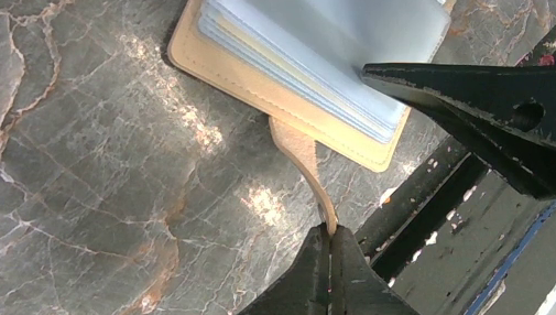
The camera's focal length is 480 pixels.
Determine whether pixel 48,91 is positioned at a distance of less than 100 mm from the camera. nope
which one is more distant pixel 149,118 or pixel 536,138 pixel 149,118
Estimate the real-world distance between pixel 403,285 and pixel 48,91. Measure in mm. 170
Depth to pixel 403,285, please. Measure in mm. 225
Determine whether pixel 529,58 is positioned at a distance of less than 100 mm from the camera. nope
